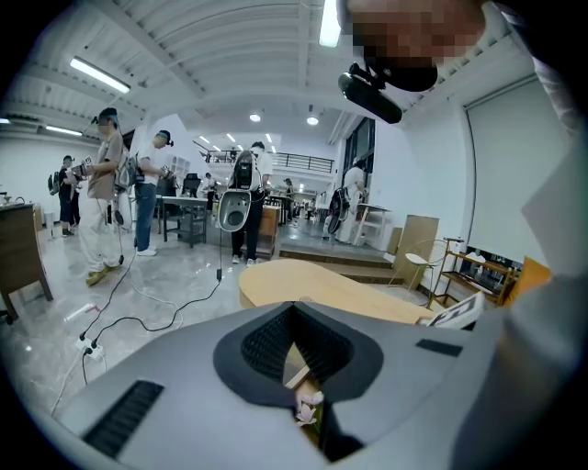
* **more distant: the spot at pixel x=239, y=209 or the spot at pixel x=379, y=128:** The spot at pixel x=379, y=128
* **more distant: the spot at pixel x=230, y=280 or the spot at pixel x=209, y=241:** The spot at pixel x=209, y=241
* **more distant: the spot at pixel x=172, y=186 or the spot at pixel x=335, y=269:** The spot at pixel x=172, y=186
* **the spot at pixel x=351, y=286 to the spot at pixel x=230, y=280 dist:** 1.17 metres
* **the spot at pixel x=351, y=286 camera distance:** 0.61 metres
